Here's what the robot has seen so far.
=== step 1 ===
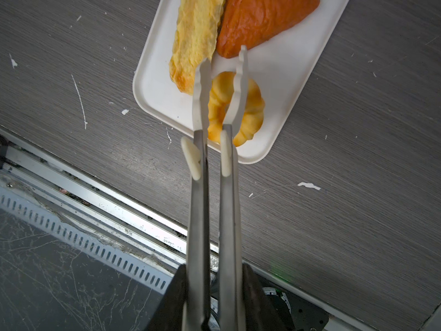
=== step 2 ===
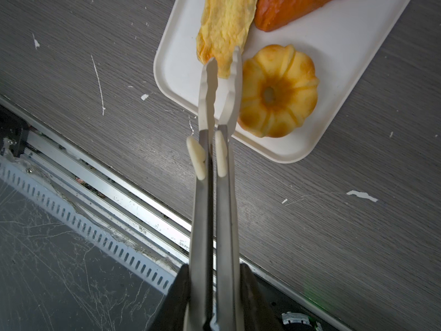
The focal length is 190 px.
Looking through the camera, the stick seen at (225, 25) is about 19.6 centimetres away.
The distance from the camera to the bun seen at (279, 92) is 19.2 centimetres.
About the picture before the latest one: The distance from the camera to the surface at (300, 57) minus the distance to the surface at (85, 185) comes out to -5.1 centimetres.
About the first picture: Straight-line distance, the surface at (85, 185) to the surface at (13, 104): 16.5 centimetres.
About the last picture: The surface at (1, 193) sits 32.4 centimetres from the camera.
